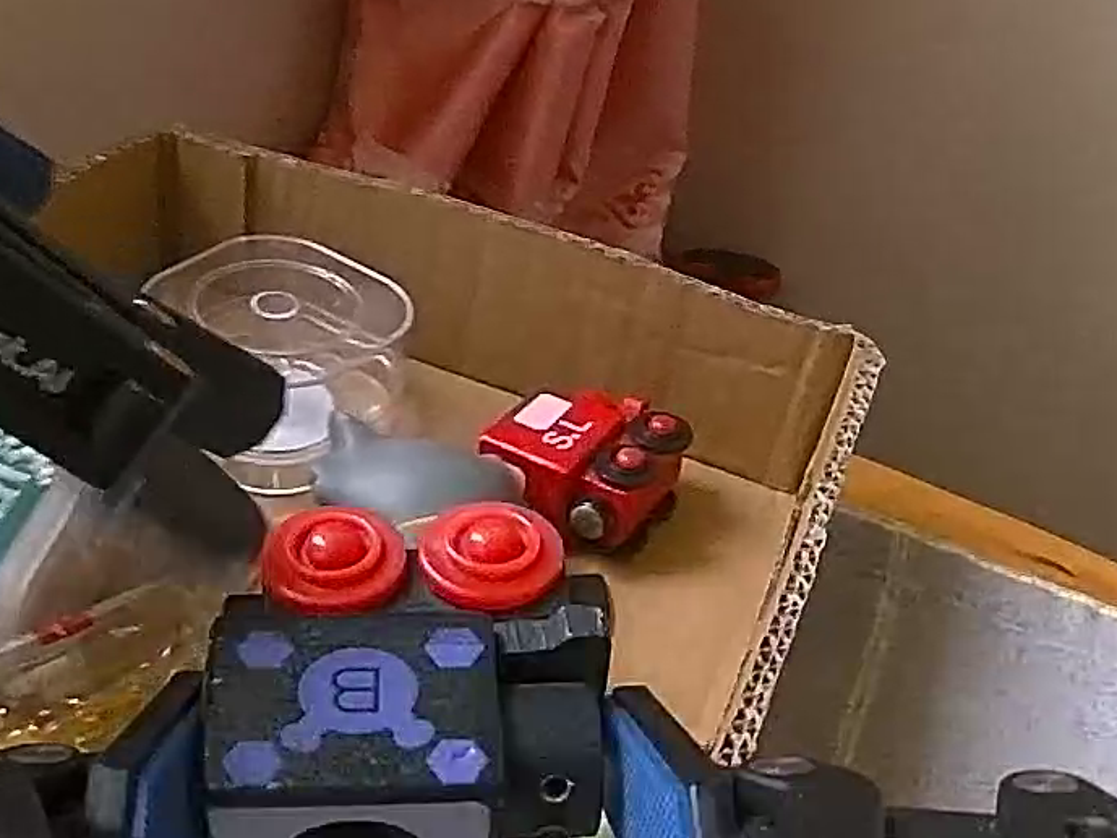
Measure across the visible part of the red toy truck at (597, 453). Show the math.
Actual span ≈ 5.0 cm
Endpoints: (541, 393), (659, 518)
Span in pixels = √((659 − 541)² + (518 − 393)²) = 172 px
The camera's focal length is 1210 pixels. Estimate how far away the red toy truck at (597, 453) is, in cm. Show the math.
Depth = focal length × actual span / span in pixels = 1210 × 5.0 / 172 = 35.2 cm
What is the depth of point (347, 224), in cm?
39.5
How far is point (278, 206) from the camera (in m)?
0.402
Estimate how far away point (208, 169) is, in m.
0.404
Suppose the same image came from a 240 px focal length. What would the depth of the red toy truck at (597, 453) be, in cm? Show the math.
Depth = focal length × actual span / span in pixels = 240 × 5.0 / 172 = 7.0 cm
